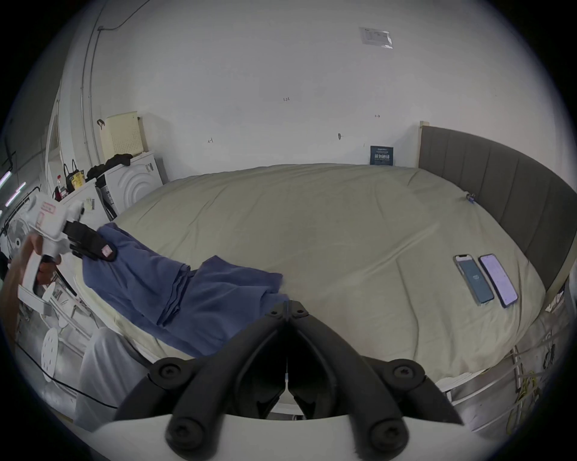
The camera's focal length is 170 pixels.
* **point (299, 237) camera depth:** 0.413m
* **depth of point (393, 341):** 0.188m
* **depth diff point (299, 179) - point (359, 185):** 0.132m
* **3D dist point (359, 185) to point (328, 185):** 0.129m
